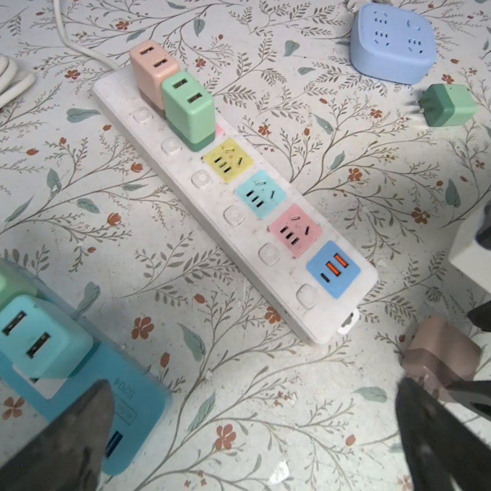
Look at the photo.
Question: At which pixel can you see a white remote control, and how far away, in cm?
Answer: No white remote control visible

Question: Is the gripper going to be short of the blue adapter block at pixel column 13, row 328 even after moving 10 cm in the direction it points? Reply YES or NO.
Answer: NO

